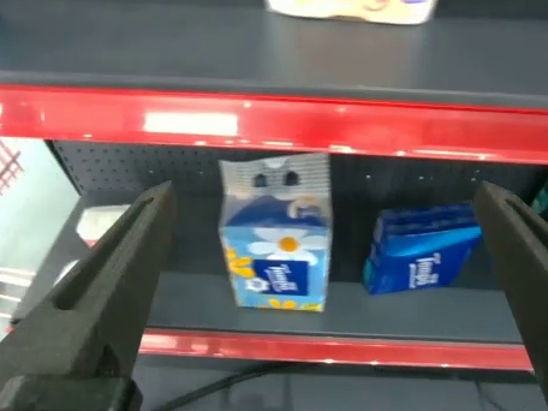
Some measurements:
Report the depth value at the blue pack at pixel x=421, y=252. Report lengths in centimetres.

58.4cm

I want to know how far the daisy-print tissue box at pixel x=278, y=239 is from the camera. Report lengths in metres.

0.516m

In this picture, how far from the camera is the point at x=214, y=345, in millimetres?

635mm

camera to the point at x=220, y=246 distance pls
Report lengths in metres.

0.749m

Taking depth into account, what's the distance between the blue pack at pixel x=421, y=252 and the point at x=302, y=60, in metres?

0.374m

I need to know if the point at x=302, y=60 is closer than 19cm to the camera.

no

